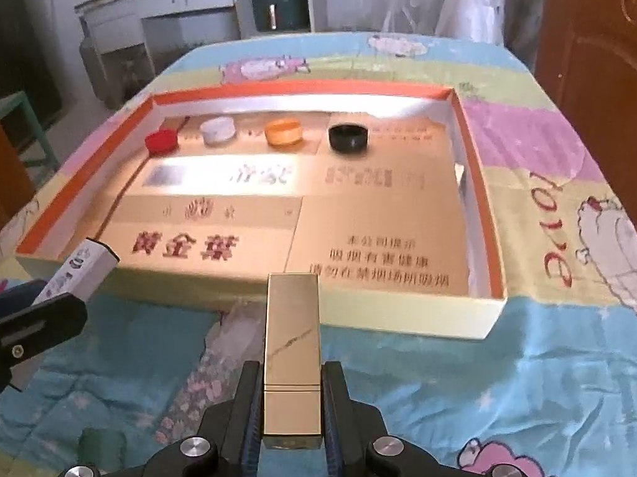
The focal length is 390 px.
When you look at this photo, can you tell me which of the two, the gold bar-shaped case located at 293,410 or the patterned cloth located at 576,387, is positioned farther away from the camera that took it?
patterned cloth
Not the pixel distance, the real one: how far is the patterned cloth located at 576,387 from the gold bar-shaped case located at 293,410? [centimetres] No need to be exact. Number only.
15
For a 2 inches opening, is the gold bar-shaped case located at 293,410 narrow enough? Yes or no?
yes
